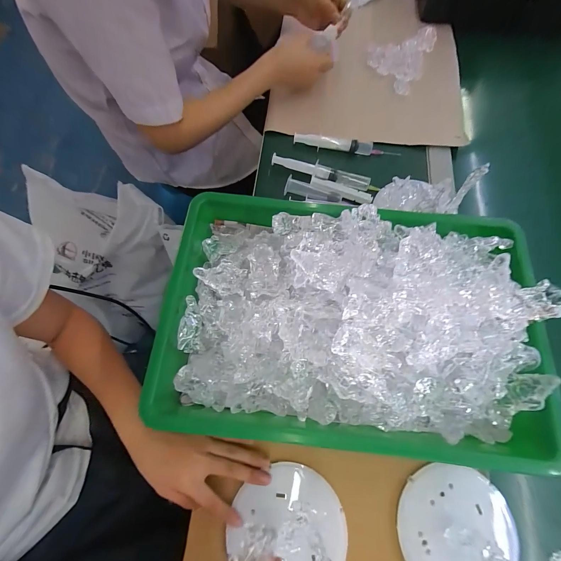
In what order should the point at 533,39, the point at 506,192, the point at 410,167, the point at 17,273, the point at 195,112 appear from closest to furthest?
1. the point at 17,273
2. the point at 195,112
3. the point at 410,167
4. the point at 533,39
5. the point at 506,192

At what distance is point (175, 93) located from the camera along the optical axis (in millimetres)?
423

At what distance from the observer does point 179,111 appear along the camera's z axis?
0.433 m

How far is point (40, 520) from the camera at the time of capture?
33.4cm

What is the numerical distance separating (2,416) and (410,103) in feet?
2.883

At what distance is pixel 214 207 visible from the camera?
14.49 inches

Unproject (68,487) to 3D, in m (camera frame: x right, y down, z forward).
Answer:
(-0.275, 0.269, 0.354)

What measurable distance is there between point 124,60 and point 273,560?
61.8cm

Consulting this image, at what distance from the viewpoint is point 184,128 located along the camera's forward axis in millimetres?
465

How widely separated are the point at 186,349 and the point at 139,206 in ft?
1.640

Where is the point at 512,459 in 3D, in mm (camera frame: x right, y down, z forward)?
(215, 165, 253)

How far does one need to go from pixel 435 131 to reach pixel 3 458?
980 millimetres

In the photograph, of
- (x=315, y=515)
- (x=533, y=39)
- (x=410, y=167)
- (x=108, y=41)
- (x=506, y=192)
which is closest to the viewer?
(x=315, y=515)

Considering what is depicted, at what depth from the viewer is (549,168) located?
2.639 ft

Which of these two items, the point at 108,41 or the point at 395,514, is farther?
the point at 108,41

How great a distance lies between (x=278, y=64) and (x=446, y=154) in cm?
34.7

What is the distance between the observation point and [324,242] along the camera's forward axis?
12.24 inches

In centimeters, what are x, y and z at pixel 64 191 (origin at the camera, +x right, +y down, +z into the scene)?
(-56.1, -23.2, 70.9)

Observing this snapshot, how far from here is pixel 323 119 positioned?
0.714 m

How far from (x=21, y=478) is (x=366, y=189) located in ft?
1.901

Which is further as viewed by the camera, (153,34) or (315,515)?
(153,34)

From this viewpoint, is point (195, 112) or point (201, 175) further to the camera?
point (201, 175)

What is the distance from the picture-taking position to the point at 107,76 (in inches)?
15.38
